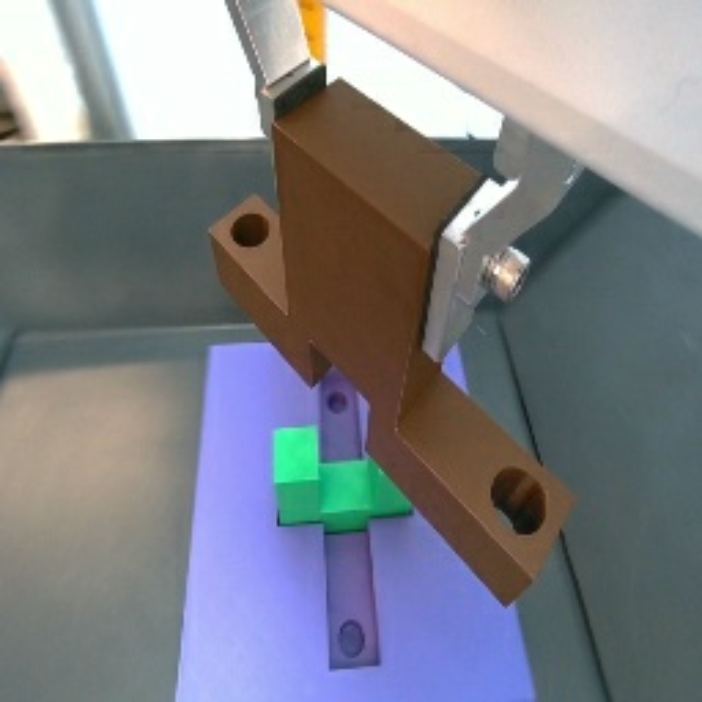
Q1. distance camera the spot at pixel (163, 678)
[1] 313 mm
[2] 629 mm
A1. [1] 313 mm

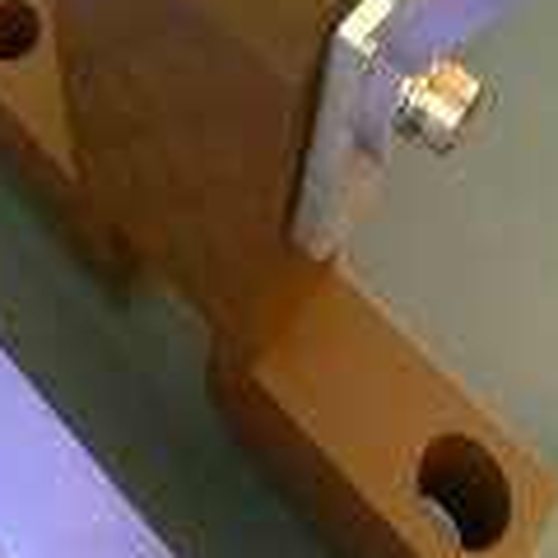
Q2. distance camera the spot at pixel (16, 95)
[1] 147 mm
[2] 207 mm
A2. [2] 207 mm

